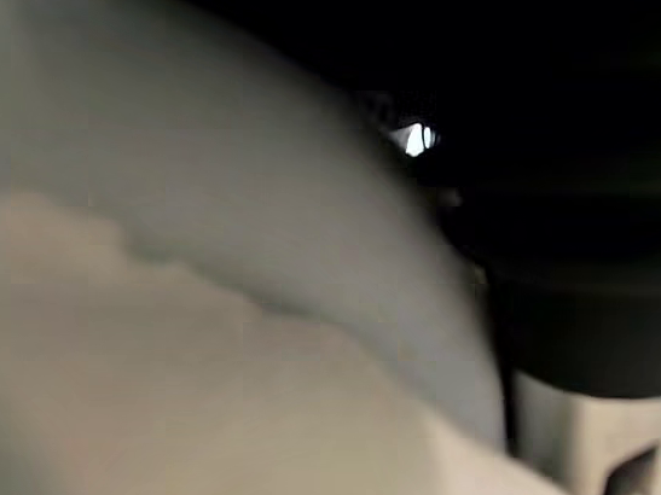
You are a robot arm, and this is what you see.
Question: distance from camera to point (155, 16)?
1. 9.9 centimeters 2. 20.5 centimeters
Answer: 1. 9.9 centimeters

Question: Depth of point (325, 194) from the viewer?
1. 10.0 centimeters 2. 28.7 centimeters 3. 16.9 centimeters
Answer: 1. 10.0 centimeters

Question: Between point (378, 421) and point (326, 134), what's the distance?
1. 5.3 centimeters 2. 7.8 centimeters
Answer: 2. 7.8 centimeters

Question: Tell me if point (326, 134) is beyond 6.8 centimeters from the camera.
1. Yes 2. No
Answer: 1. Yes

